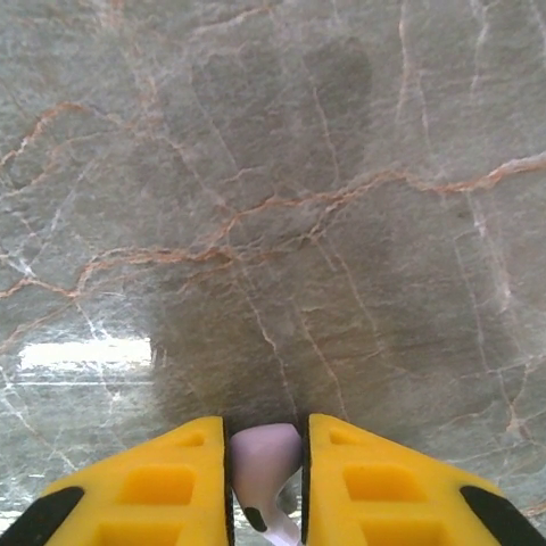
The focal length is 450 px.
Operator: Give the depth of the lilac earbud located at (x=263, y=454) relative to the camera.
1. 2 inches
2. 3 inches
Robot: 2
